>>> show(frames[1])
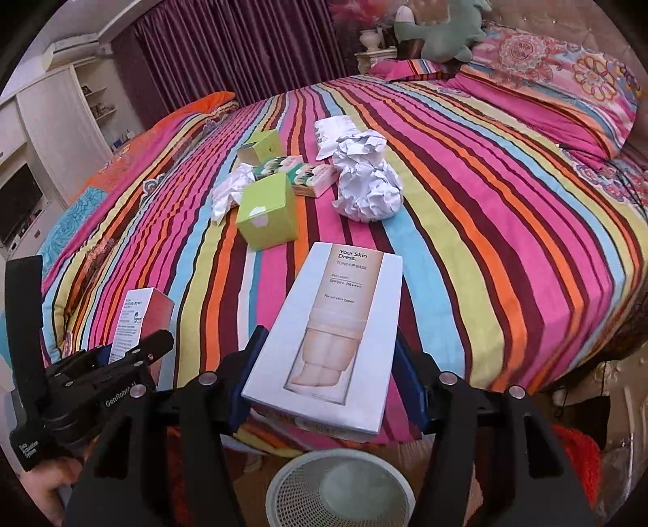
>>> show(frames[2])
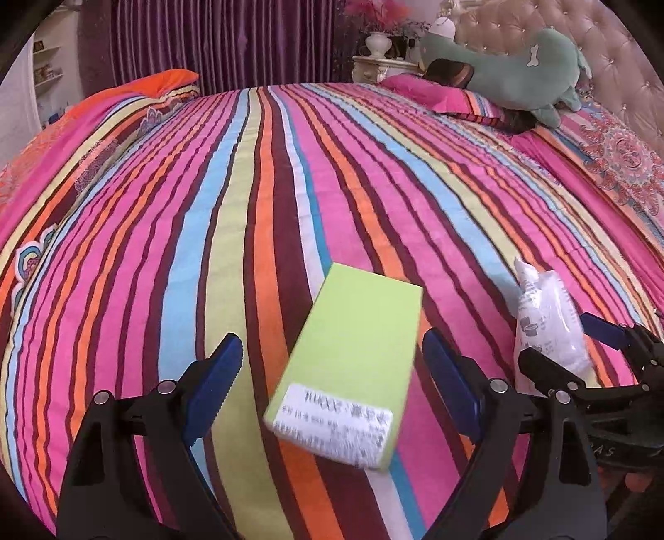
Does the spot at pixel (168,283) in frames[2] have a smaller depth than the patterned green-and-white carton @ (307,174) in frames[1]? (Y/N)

Y

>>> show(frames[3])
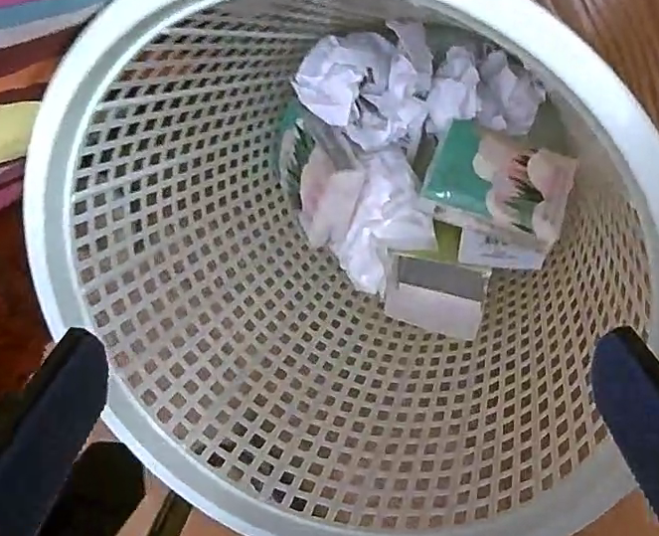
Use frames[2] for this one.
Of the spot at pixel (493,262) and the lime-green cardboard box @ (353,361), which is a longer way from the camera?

spot at pixel (493,262)

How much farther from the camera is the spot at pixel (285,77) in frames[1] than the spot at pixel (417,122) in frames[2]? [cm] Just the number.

162

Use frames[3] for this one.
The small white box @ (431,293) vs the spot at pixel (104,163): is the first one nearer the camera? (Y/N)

N

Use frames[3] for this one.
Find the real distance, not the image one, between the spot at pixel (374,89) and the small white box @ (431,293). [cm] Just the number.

12

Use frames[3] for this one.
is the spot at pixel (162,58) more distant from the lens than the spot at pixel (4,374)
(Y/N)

N

